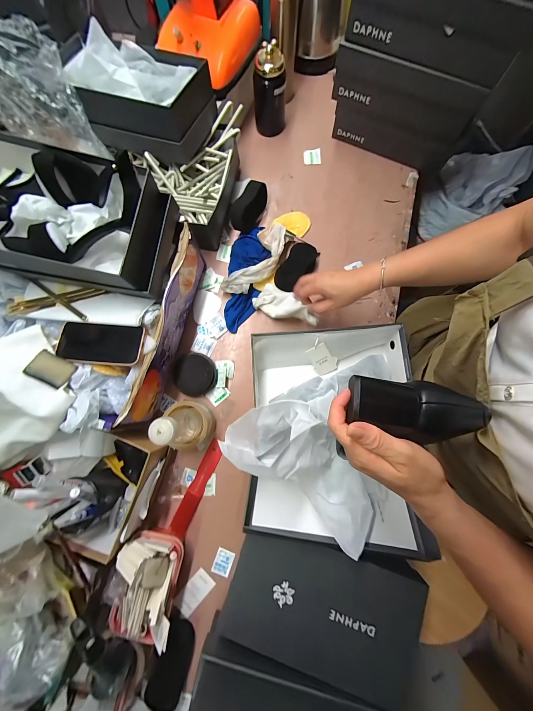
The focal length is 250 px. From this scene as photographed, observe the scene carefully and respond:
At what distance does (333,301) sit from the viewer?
442 mm

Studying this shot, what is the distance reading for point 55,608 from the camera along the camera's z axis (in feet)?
1.378

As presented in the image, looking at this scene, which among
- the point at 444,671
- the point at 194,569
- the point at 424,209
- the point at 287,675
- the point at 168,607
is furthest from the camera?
the point at 444,671

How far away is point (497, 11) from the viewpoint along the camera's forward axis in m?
0.388

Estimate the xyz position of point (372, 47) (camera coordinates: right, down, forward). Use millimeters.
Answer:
(205, -594, 488)

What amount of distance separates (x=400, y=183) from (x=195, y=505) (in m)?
0.905

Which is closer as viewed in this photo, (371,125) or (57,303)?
(57,303)

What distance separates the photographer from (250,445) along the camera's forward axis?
1.528ft

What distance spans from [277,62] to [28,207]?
0.591 metres

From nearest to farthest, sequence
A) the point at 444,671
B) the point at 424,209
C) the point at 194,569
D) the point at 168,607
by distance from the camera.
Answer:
the point at 168,607 → the point at 194,569 → the point at 424,209 → the point at 444,671

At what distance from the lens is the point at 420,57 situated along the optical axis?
465 mm

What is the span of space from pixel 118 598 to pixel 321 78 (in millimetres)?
1292

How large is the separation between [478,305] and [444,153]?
582 mm

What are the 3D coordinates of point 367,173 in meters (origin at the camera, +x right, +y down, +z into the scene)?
(0.265, -0.480, 0.666)

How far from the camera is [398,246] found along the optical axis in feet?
2.009

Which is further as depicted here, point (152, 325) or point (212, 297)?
point (212, 297)

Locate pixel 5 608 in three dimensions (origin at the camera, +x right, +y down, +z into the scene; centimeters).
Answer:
(-37.3, 36.1, 36.0)

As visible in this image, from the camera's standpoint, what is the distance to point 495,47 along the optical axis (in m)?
0.414

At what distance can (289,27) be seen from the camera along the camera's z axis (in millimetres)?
598

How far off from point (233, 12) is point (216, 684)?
1.206 metres

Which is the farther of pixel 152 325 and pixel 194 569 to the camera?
pixel 194 569

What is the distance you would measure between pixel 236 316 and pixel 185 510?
42.5 centimetres

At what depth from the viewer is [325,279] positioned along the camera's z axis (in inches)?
17.21
